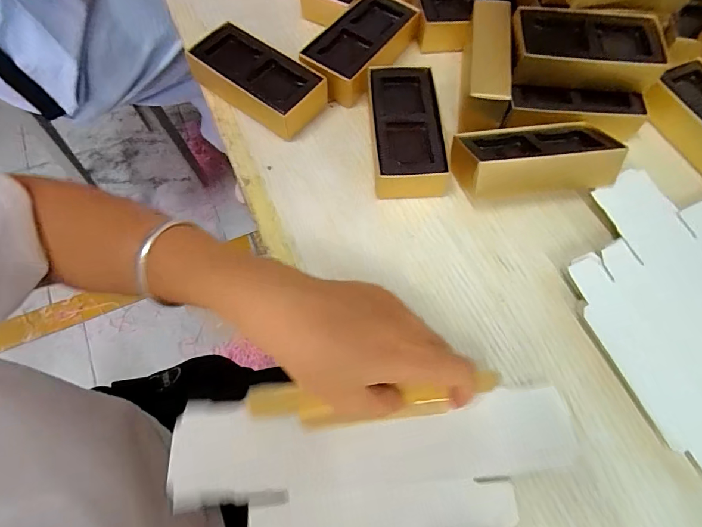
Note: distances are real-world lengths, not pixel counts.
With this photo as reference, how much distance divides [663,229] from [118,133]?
137.8 cm

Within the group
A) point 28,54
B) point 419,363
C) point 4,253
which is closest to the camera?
point 419,363

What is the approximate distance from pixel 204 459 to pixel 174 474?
1.8 centimetres

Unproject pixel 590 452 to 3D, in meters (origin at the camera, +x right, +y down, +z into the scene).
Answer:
(0.152, 0.120, 0.262)

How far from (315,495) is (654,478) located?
212 mm

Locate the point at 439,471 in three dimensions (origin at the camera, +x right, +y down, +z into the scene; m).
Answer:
(0.055, 0.129, 0.257)

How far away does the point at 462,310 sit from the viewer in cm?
30.0

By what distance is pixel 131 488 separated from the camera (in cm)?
26.3

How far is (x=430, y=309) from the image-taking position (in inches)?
11.70

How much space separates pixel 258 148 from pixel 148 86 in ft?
1.669

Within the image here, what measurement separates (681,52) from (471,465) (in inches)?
16.37

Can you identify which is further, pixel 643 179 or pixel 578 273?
pixel 643 179

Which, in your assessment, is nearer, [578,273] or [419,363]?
[419,363]

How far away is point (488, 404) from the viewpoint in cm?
27.3

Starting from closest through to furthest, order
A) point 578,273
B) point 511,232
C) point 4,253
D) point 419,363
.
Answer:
point 419,363, point 4,253, point 578,273, point 511,232

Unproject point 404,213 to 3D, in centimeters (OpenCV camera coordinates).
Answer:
(4.4, -4.1, 33.7)

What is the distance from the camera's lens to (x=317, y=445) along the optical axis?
0.258 meters

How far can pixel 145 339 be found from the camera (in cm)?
103.6

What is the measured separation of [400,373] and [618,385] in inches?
6.62

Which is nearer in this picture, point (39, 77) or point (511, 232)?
point (511, 232)

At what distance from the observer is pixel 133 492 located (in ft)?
0.861

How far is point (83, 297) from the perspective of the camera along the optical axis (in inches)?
41.13

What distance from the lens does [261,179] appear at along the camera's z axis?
0.345 meters
